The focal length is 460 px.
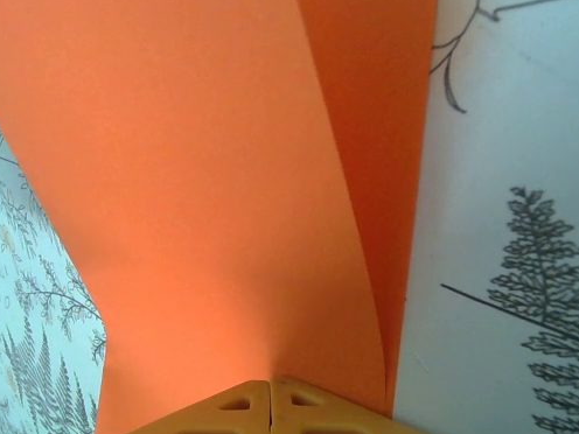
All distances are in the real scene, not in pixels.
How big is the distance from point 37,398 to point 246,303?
208 mm

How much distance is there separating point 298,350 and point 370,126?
43 mm

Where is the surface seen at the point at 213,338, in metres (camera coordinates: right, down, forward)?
(-0.017, 0.027, 0.101)

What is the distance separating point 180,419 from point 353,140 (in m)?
0.05

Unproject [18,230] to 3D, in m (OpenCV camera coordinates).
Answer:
(-0.113, 0.006, 0.187)

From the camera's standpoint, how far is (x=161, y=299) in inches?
4.39

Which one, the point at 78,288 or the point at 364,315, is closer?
the point at 364,315

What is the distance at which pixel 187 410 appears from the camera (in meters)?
0.07

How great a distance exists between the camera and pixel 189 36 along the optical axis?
79mm

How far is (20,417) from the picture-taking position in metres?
0.28

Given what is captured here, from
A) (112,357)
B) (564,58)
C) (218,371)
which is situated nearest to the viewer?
(564,58)

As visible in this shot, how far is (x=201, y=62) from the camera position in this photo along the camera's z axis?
79 mm

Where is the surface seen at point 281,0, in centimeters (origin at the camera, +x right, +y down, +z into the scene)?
(-0.1, -3.0, 6.5)

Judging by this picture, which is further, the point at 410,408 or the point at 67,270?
the point at 67,270

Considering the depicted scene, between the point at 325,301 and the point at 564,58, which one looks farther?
the point at 325,301

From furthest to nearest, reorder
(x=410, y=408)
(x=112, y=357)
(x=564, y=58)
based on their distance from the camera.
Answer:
1. (x=112, y=357)
2. (x=410, y=408)
3. (x=564, y=58)

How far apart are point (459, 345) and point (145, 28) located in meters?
0.08

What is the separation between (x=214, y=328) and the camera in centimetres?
9.9

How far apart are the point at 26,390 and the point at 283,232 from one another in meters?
0.25

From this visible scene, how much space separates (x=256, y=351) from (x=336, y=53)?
5.9cm

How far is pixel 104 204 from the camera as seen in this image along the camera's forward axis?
0.389 ft

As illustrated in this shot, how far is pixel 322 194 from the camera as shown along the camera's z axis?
0.07 m

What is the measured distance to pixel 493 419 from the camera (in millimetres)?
62
